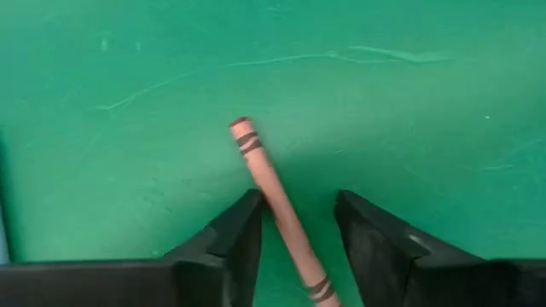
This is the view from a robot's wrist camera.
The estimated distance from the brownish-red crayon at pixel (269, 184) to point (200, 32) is 0.07m.
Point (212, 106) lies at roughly 0.11m from the camera.
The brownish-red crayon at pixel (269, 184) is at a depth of 0.11m.
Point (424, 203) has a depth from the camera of 0.11m.
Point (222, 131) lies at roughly 0.11m from the camera.
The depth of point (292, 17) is 0.11m.
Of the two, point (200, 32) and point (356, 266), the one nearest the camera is point (356, 266).
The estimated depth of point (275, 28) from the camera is 0.11m.
